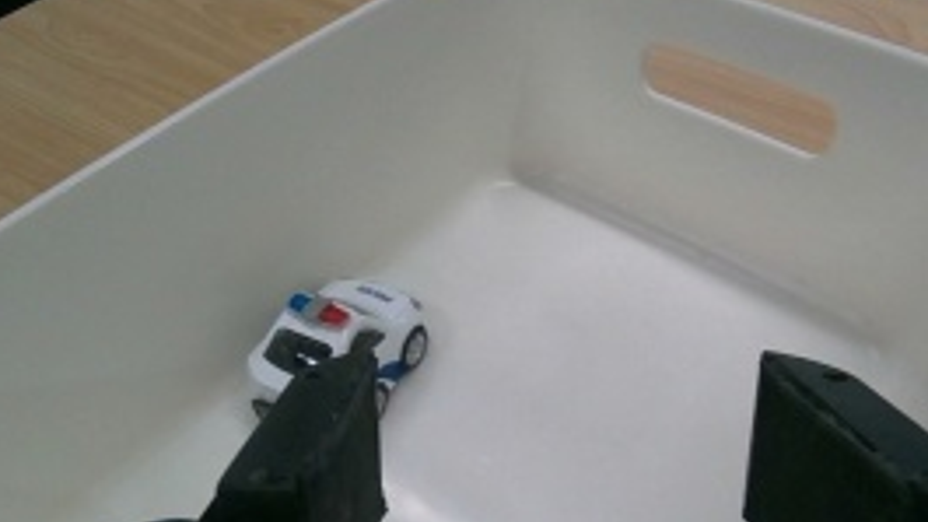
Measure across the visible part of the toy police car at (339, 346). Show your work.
True size: about 5.5 cm
Opposite edges: (256, 349), (424, 344)
Apparent size = sqrt((424 - 256)^2 + (349 - 344)^2) = 168 px
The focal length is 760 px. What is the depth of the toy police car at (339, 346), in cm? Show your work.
Depth = focal length * true size / apparent size = 760 * 5.5 / 168 = 24.9 cm
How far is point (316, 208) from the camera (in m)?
0.262
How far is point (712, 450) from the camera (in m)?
0.242
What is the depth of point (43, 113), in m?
0.385
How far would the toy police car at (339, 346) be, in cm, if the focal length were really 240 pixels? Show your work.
Depth = focal length * true size / apparent size = 240 * 5.5 / 168 = 7.9 cm
